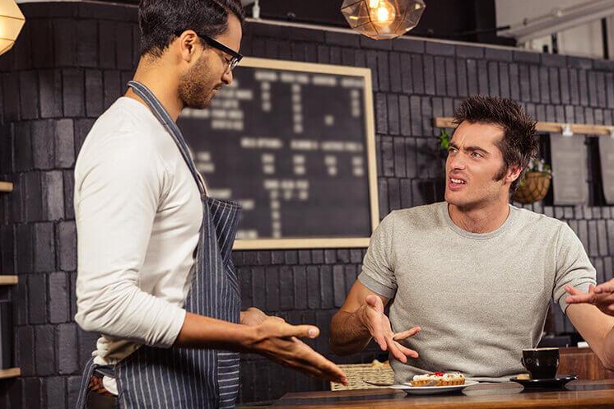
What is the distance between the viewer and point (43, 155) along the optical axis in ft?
17.7

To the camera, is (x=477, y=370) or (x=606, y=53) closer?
(x=477, y=370)

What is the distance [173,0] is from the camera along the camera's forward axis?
2006 millimetres

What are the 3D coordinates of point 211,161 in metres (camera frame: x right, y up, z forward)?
(-0.56, 0.25, 5.72)

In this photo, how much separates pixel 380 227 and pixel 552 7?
468 cm

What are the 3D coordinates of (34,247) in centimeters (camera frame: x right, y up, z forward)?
(-149, -23, 536)

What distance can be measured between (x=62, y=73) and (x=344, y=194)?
189 centimetres

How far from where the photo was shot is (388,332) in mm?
2383

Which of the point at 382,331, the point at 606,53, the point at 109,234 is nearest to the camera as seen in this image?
the point at 109,234

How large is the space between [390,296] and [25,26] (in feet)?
10.8

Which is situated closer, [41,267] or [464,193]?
[464,193]

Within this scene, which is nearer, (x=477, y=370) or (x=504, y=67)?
(x=477, y=370)

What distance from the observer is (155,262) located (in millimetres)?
1903

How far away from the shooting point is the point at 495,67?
22.9 feet

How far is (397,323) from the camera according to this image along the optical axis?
288cm

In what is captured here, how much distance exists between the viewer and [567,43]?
7.79 meters

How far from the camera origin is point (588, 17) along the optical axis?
276 inches

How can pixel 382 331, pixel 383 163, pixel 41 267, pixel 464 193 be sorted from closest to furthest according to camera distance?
1. pixel 382 331
2. pixel 464 193
3. pixel 41 267
4. pixel 383 163

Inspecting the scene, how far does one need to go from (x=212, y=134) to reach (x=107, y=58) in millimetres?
743

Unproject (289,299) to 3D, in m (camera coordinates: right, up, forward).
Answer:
(-0.11, -0.58, 5.97)

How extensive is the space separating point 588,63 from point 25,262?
450 cm

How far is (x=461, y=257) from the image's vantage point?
2.82 meters

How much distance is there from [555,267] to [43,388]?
3.39 m
